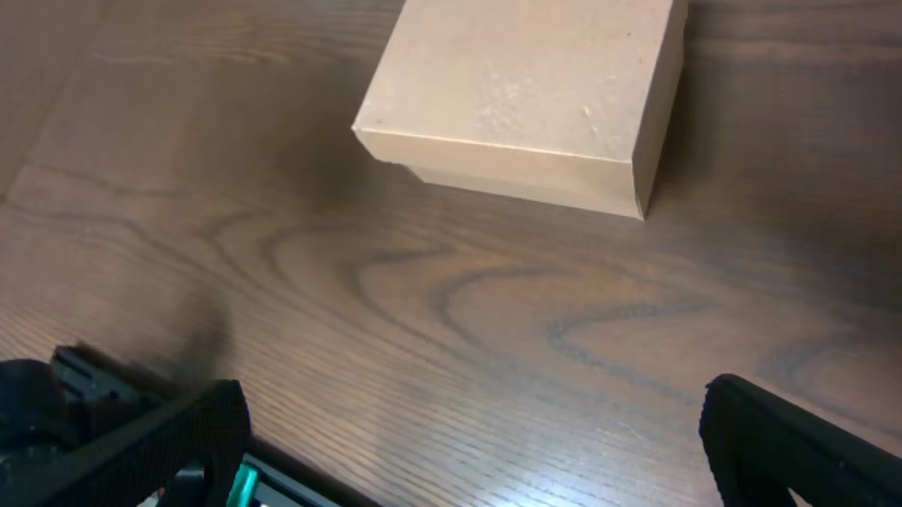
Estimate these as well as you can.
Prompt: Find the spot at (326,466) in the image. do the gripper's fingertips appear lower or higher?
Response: higher

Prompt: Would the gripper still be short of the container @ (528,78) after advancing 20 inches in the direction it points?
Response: no

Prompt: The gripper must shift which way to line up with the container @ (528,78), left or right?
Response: right

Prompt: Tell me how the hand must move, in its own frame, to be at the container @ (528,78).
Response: 1.4 inches right; 1.4 inches up; 9.5 inches forward

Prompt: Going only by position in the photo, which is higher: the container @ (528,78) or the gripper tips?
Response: the container @ (528,78)

